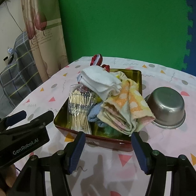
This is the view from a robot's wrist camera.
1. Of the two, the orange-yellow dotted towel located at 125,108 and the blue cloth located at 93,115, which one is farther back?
the blue cloth
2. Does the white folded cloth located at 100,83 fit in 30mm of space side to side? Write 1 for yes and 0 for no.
0
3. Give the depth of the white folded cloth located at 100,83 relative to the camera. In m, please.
0.168m
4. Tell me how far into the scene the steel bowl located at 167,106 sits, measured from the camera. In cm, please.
18.8cm
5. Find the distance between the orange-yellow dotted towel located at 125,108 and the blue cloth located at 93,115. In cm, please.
6.4cm
